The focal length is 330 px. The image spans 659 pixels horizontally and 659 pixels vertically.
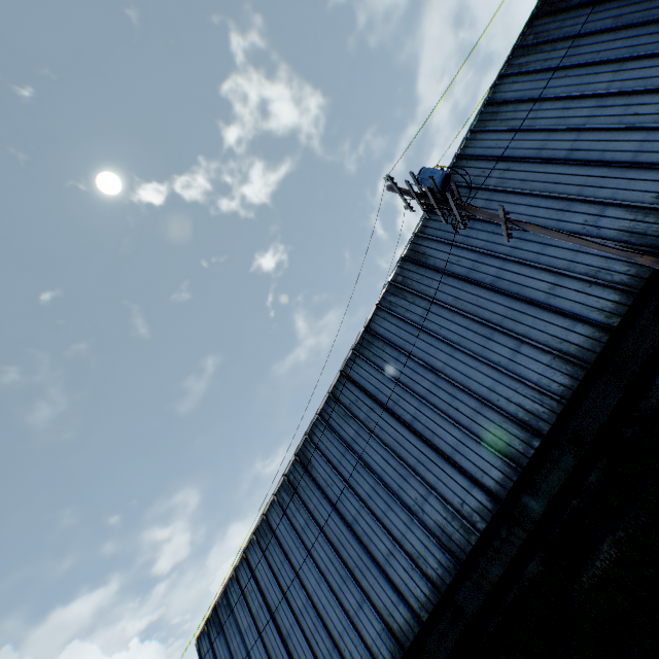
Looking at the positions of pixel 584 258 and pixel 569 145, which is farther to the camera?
pixel 569 145

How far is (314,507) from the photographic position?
17719mm

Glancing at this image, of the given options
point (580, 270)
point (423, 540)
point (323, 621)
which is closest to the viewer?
point (580, 270)

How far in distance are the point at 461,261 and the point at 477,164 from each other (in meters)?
5.10

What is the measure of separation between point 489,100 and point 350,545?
75.8 ft

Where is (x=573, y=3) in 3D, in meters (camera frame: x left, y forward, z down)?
(-11.12, 15.05, -14.88)

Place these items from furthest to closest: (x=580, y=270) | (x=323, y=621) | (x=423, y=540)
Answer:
(x=323, y=621)
(x=423, y=540)
(x=580, y=270)

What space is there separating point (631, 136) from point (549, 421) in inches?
433

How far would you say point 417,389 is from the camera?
15.4 meters

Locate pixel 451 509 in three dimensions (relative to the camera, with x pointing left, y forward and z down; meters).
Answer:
(-4.84, 13.06, 7.12)

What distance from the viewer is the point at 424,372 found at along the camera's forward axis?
50.5ft

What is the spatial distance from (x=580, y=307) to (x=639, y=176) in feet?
16.6

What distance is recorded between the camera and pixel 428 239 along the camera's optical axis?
56.1 ft

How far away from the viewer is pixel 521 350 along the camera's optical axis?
508 inches

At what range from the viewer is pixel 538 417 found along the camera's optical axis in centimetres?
1200

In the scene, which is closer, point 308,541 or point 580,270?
point 580,270

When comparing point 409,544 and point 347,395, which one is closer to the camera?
point 409,544

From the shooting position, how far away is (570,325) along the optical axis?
1202cm

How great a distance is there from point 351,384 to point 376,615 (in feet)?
32.9

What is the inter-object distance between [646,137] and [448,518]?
52.6ft

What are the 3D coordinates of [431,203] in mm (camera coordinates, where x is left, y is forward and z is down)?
(-3117, 10023, -3837)

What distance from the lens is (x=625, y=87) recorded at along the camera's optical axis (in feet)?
41.9

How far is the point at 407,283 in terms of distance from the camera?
17.3m
